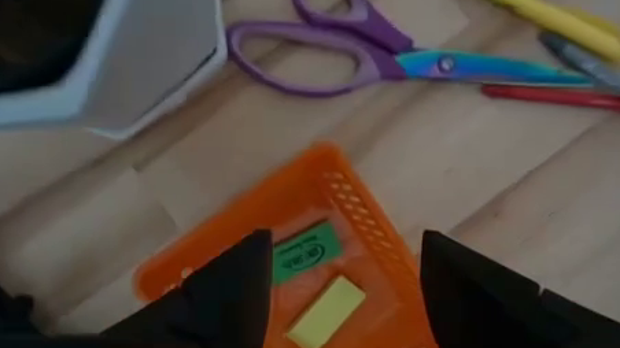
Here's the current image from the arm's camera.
Q1. longest dimension the yellow block
Answer in centimeters.
A1. 4.8

Q2. Width of the yellow block please. Answer in centimeters.
A2. 2.2

Q3. How far does the camera sit from the yellow block? Answer in centimeters.
A3. 25.6

Q4. What's the distance to the green eraser from the camera position? Answer in centimeters.
A4. 25.2

